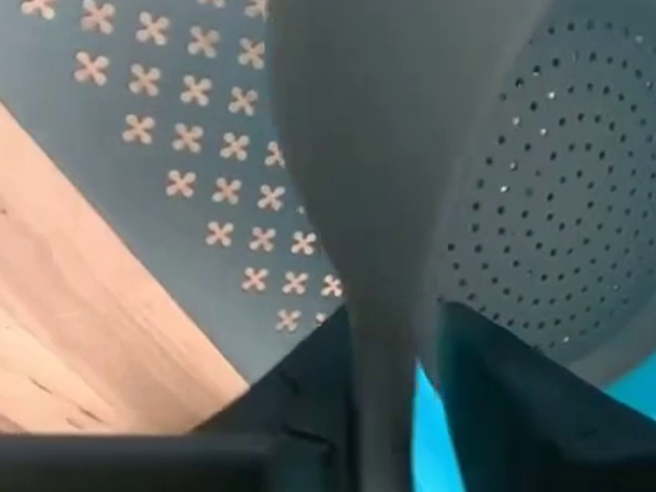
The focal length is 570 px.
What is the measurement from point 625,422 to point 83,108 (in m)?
0.120

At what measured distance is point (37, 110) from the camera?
12.5cm

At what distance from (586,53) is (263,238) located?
0.103m

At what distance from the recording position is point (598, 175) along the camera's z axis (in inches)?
6.74

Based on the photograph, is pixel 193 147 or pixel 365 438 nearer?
pixel 365 438

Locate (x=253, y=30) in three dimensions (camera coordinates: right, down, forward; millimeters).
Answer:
(-17, -50, 132)

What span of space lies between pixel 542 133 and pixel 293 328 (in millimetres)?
91

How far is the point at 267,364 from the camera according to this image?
162 mm

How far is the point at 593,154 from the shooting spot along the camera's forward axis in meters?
0.168

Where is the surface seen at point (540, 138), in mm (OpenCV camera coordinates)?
(62, -31, 161)

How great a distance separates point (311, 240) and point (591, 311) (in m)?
0.103

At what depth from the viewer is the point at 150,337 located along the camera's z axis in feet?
1.030

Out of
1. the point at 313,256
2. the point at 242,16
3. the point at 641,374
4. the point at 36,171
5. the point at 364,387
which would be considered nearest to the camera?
the point at 364,387

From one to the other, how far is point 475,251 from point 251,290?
68 millimetres

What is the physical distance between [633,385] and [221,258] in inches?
5.79

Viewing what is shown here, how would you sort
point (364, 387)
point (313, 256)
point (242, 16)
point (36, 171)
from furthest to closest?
point (36, 171) > point (313, 256) > point (242, 16) > point (364, 387)

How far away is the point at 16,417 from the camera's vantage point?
307 mm

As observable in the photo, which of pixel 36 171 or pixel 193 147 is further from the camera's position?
pixel 36 171

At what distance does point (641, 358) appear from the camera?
19.5 centimetres

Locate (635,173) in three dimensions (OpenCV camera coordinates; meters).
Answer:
(0.097, -0.023, 0.174)

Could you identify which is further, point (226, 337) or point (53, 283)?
point (53, 283)

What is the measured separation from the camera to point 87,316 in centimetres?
30.0

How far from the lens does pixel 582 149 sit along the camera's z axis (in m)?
0.166
